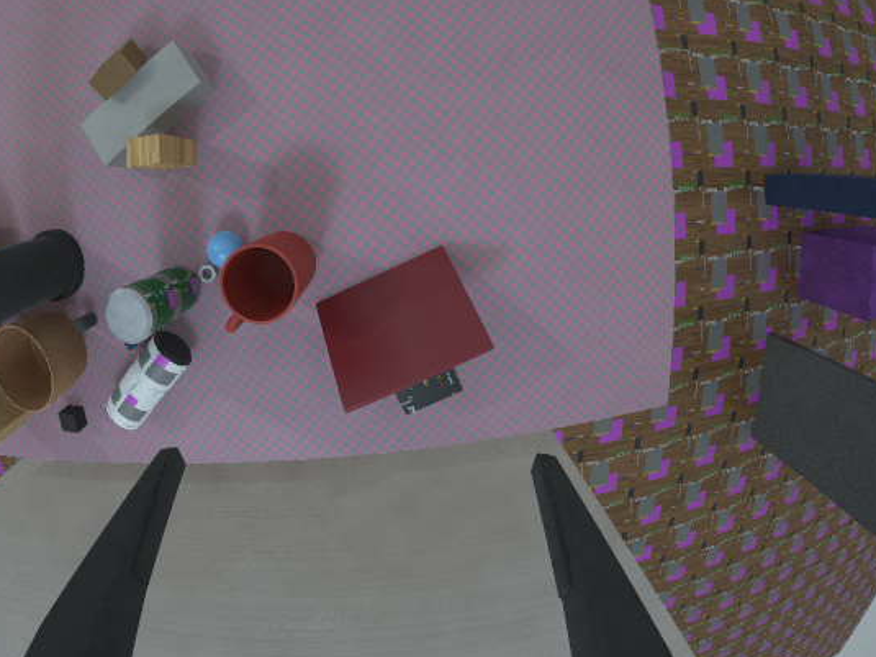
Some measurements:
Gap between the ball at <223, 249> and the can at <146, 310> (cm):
3.3 centimeters
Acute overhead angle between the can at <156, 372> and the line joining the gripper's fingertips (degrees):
46°
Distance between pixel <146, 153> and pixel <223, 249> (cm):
12.8 centimeters
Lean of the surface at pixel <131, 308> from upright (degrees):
89°
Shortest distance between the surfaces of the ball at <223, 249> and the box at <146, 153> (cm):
8.1 centimeters
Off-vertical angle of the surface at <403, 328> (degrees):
41°
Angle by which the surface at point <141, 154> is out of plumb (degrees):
90°
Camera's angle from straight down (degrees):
18°
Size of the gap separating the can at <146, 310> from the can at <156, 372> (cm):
2.5 centimeters
